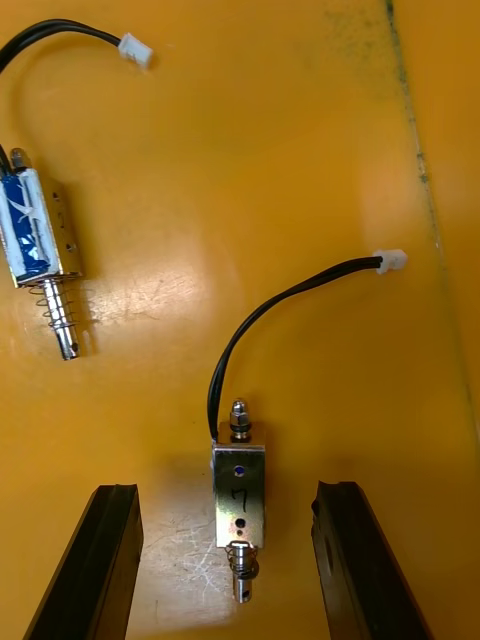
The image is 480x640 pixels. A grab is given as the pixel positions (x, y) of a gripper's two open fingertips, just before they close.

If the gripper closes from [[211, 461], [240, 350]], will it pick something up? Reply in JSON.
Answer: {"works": false, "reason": "too_narrow"}

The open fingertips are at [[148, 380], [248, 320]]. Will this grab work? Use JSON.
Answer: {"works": false, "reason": "finger_hits_object"}

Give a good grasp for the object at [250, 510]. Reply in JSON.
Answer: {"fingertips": [[175, 361], [313, 425]]}

